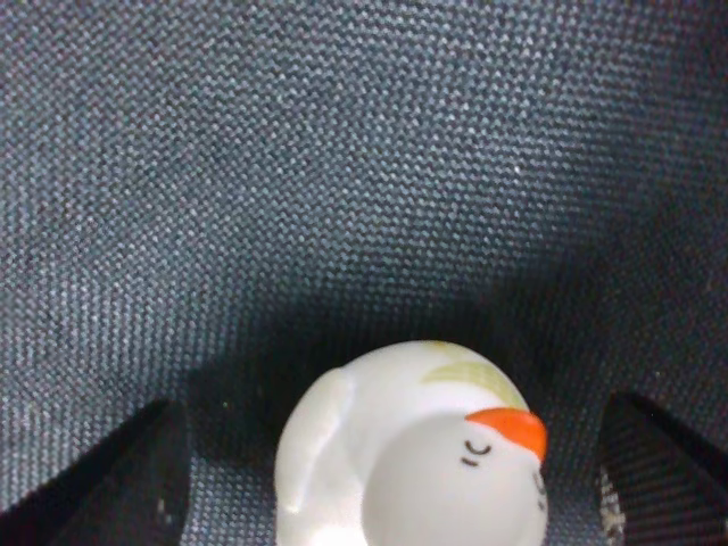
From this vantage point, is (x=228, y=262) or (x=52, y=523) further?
(x=228, y=262)

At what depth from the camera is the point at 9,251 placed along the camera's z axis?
4.81 inches

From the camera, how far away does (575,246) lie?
12.4cm

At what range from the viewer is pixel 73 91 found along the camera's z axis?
0.11 metres

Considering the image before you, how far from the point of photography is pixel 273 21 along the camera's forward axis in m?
0.11

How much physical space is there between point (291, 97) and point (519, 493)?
0.233 feet

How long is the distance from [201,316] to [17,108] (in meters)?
0.05

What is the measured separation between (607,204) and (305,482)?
0.231ft

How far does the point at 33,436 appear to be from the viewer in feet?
0.44

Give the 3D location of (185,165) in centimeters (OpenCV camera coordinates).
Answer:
(-3.1, -1.9, 11.8)

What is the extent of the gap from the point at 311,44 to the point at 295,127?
0.01 meters

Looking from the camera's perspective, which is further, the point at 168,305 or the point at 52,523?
the point at 168,305

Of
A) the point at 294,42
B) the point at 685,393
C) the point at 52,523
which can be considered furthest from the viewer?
the point at 685,393

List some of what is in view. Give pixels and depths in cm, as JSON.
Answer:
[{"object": "white duck toy", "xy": [403, 455], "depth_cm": 10.2}]

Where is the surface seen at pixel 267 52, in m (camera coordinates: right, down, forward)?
(-0.017, -0.036, 0.112)

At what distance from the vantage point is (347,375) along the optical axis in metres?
0.12

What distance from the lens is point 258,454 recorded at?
0.14 meters

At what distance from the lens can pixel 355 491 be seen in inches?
4.19
